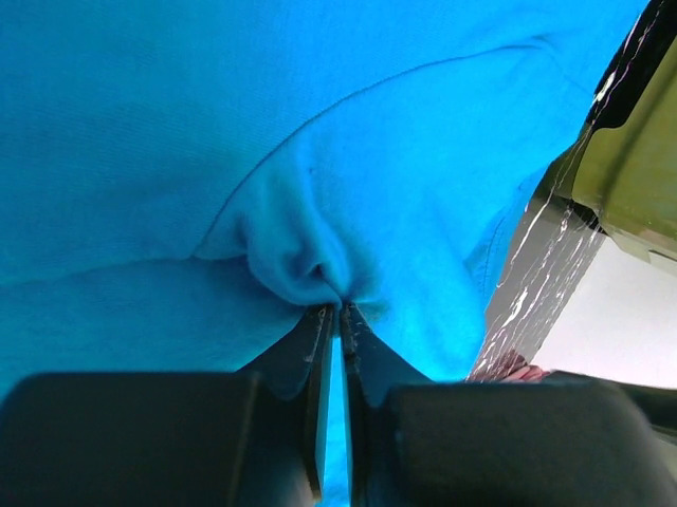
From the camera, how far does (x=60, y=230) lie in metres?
0.072

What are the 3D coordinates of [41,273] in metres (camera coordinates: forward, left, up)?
(0.075, 0.055, -0.003)

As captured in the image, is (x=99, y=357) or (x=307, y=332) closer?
(x=99, y=357)

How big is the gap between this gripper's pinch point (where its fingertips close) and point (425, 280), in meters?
0.039

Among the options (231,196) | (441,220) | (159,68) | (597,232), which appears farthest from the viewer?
(597,232)

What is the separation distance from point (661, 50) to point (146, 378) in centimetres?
36.7

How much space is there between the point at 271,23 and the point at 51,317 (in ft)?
0.239

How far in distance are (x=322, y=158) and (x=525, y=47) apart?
95 millimetres

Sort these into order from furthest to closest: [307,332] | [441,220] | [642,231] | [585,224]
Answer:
[585,224]
[642,231]
[441,220]
[307,332]

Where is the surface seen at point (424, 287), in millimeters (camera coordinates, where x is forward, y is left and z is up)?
(163, -33, -12)

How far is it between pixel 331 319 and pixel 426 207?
5.5 centimetres

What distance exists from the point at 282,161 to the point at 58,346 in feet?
0.205

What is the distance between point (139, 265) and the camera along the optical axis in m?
0.089

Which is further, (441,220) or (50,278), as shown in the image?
(441,220)

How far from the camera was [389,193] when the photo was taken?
0.131 meters

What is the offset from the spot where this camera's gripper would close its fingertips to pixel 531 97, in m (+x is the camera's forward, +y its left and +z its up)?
(0.010, -0.077, 0.082)

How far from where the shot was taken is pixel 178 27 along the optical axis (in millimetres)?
70

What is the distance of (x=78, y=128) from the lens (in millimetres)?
66

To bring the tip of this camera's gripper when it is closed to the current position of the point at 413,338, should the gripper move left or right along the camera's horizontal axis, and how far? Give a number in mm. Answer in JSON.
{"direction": "right", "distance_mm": 33}

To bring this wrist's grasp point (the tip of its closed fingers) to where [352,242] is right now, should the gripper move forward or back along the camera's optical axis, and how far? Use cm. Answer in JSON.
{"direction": "back", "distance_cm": 2.4}

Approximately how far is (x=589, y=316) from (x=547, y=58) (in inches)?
22.09

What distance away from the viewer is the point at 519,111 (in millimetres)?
159

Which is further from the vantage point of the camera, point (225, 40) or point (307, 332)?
point (307, 332)

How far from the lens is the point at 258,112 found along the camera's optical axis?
86 millimetres

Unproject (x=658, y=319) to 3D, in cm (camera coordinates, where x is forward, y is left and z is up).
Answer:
(56.0, -43.7, -8.5)

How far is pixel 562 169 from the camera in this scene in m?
0.281

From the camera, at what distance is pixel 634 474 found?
3.0cm
